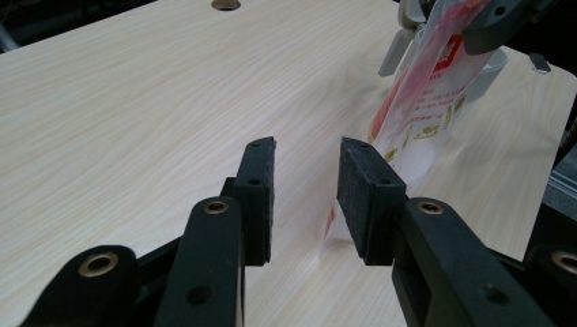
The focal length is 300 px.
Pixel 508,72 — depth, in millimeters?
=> 444
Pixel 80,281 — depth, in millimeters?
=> 54
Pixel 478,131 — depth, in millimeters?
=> 357
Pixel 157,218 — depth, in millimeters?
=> 253
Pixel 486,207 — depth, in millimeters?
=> 289
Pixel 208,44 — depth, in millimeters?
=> 421
